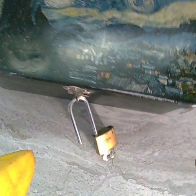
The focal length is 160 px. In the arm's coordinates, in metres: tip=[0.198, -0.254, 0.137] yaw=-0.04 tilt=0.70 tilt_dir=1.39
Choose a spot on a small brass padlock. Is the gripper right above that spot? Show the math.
Small brass padlock: pixel (105, 140)
Spot straight below the gripper: (104, 148)
Error right in the picture ≈ 0.001 m
Error up in the picture ≈ 0.010 m
Picture right, in the arm's axes = (cos(yaw), sin(yaw)) = (cos(-0.04), sin(-0.04)) = (0.999, -0.040)
Picture up, in the arm's axes = (-sin(yaw), cos(yaw)) = (0.040, 0.999)
Move = error right × picture right + error up × picture up = 0.001 × (0.999, -0.040) + 0.010 × (0.040, 0.999) = (0.001, 0.010) m
Goal = tip + move = (0.198, -0.254) + (0.001, 0.010) = (0.199, -0.244) m
Distance to move = √(0.001² + 0.010²) = 0.010 m
Lined up (within 0.02 m)? 0.010 < 0.02, so yes
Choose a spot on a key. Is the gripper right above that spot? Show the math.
Key: pixel (109, 154)
Spot straight below the gripper: (104, 148)
Error right in the picture ≈ 0.007 m
Error up in the picture ≈ -0.009 m
Picture right, in the arm's axes = (cos(yaw), sin(yaw)) = (cos(-0.04), sin(-0.04)) = (0.999, -0.040)
Picture up, in the arm's axes = (-sin(yaw), cos(yaw)) = (0.040, 0.999)
Move = error right × picture right + error up × picture up = 0.007 × (0.999, -0.040) + (-0.009) × (0.040, 0.999) = (0.007, -0.009) m
Goal = tip + move = (0.198, -0.254) + (0.007, -0.009) = (0.205, -0.263) m
Distance to move = √(0.007² + (-0.009)²) = 0.011 m
Lined up (within 0.02 m)? 0.011 < 0.02, so yes
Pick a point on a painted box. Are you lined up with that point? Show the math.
Painted box: pixel (101, 45)
Spot straight below the gripper: (104, 148)
Error right in the picture ≈ -0.008 m
Error up in the picture ≈ 0.097 m
Picture right, in the arm's axes = (cos(yaw), sin(yaw)) = (cos(-0.04), sin(-0.04)) = (0.999, -0.040)
Picture up, in the arm's axes = (-sin(yaw), cos(yaw)) = (0.040, 0.999)
Move = error right × picture right + error up × picture up = -0.008 × (0.999, -0.040) + 0.097 × (0.040, 0.999) = (-0.004, 0.097) m
Goal = tip + move = (0.198, -0.254) + (-0.004, 0.097) = (0.194, -0.157) m
Distance to move = √((-0.004)² + 0.097²) = 0.097 m
Lined up (within 0.02 m)? 0.097 ≥ 0.02, so no
